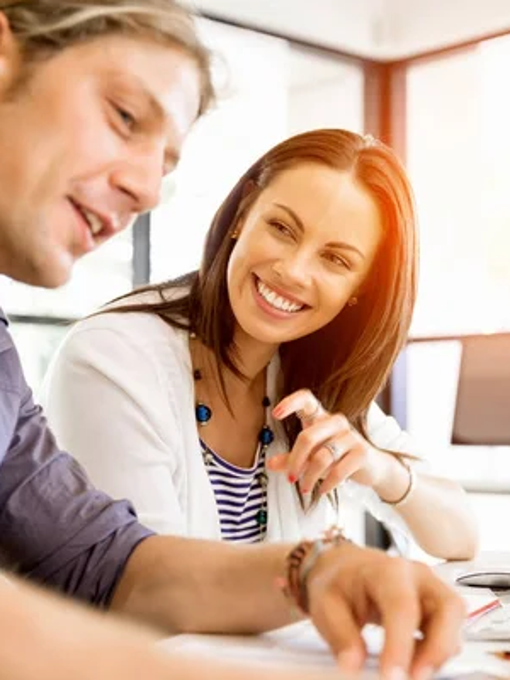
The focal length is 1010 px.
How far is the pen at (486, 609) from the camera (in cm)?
99.5
